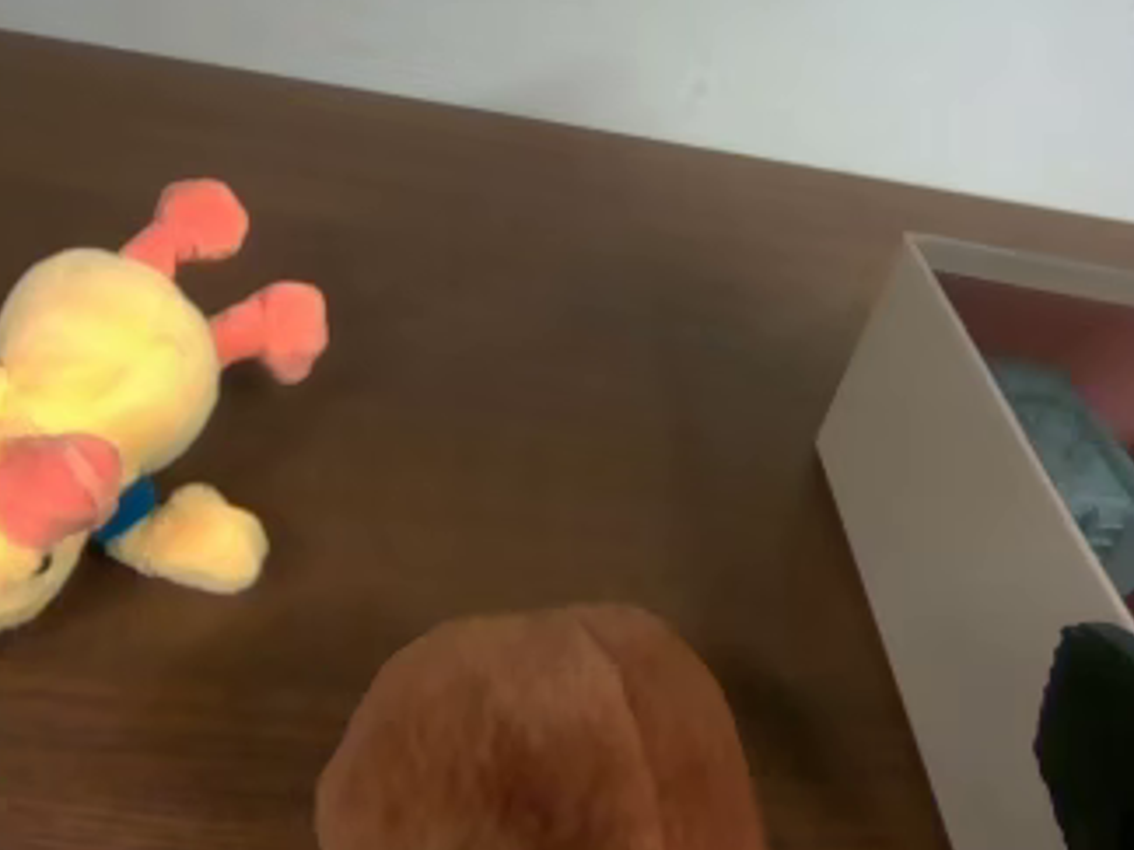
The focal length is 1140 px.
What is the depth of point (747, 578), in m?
0.354
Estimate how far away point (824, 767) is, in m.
0.299
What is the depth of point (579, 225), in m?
0.530
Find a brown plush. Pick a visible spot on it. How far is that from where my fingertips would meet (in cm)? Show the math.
Where the fingertips would meet: pixel (504, 691), depth ≈ 9.5 cm
Brown plush: pixel (537, 781), depth ≈ 18.8 cm
Forward = object depth - fingertip depth = 18.8 - 9.5 = 9.3 cm
Right of the fingertips ≈ 0.5 cm
Down from the fingertips ≈ 4.8 cm
Straight-line distance = √(forward² + right² + down²) = √(9.3² + 0.5² + 4.8²) = 10.5 cm
